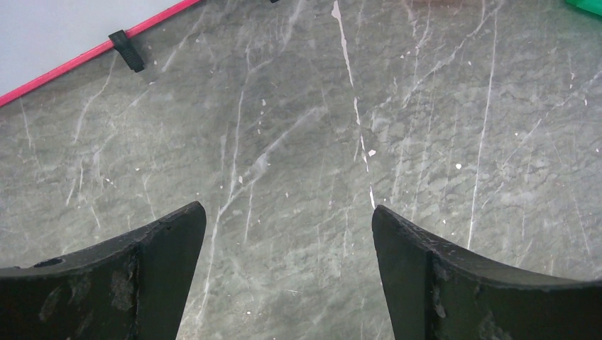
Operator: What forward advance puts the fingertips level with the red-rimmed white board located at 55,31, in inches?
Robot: 6.3 inches
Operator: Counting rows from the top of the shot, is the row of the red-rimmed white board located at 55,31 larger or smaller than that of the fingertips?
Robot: Smaller
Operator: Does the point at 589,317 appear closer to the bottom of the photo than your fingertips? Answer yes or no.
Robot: Yes
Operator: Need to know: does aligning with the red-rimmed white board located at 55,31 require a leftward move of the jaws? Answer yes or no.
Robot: Yes
